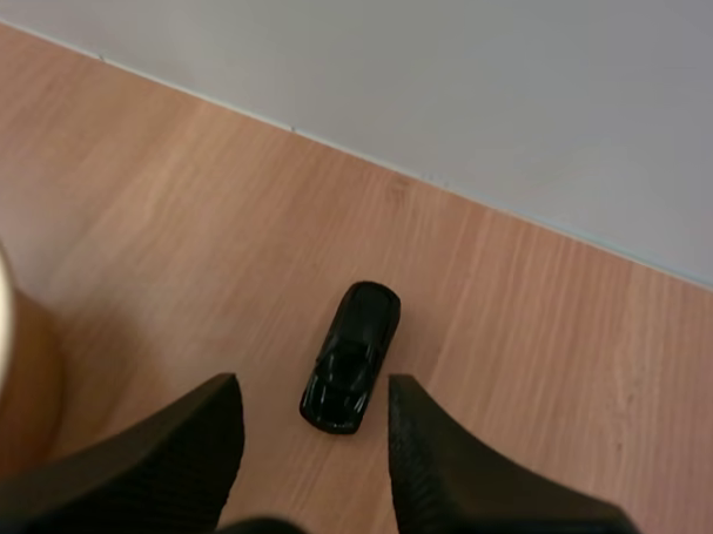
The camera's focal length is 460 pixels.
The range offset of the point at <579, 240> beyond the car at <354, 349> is 0.05 meters.
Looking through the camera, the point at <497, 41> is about 0.17 meters away.
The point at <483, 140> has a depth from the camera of 0.21 meters.
